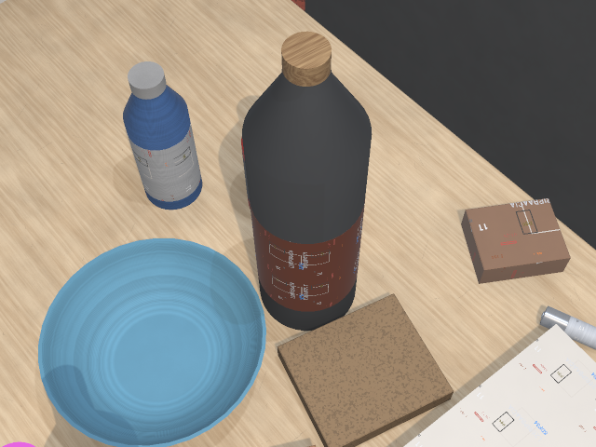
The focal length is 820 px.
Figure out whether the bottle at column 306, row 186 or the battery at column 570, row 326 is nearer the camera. the bottle
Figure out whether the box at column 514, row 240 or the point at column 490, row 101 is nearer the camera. the box at column 514, row 240
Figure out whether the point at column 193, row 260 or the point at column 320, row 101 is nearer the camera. the point at column 320, row 101
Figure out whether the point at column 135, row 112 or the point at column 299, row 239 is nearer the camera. the point at column 299, row 239
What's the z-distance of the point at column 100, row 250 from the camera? approximately 30.7 inches
